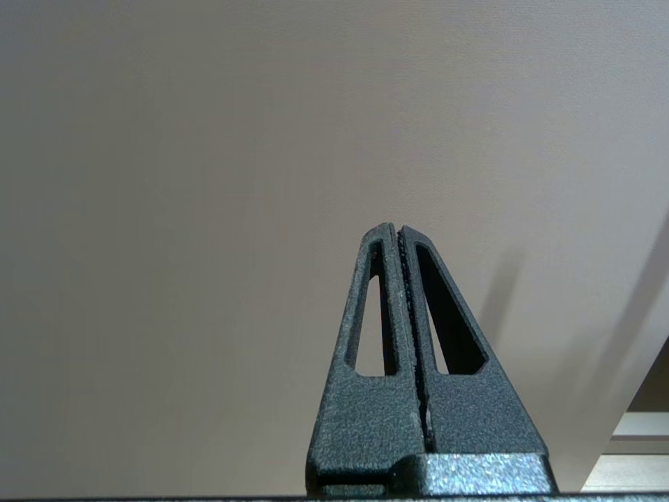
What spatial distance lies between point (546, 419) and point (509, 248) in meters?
0.31

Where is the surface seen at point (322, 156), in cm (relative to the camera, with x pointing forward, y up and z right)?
(40.9, 8.5, -1.0)

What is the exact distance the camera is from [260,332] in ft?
1.73

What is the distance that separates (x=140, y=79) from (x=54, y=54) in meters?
0.07

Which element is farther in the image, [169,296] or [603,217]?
[169,296]

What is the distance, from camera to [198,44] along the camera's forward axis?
0.36m

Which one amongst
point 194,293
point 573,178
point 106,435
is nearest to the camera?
point 573,178

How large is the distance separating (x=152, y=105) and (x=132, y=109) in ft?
0.06

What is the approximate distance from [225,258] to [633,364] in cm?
52.6

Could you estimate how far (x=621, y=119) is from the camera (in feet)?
1.27

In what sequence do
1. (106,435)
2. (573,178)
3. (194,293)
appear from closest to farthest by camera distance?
(573,178) → (194,293) → (106,435)

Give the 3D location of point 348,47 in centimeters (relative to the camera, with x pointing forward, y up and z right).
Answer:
(35.9, 16.0, 1.2)

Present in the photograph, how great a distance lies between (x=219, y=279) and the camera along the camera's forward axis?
1.593 feet

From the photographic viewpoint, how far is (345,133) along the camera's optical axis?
0.40 m

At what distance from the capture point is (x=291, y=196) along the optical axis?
43.2 centimetres

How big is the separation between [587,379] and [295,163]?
1.555 ft

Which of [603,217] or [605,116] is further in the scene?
[603,217]

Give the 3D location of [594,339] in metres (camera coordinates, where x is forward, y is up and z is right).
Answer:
(0.537, -0.108, 0.319)

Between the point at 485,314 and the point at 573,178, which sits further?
the point at 485,314

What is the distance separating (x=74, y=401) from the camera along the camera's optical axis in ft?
1.96

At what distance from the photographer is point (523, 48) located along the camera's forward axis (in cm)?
35.7

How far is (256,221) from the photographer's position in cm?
44.6

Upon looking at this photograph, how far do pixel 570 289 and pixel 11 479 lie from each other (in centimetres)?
83.8
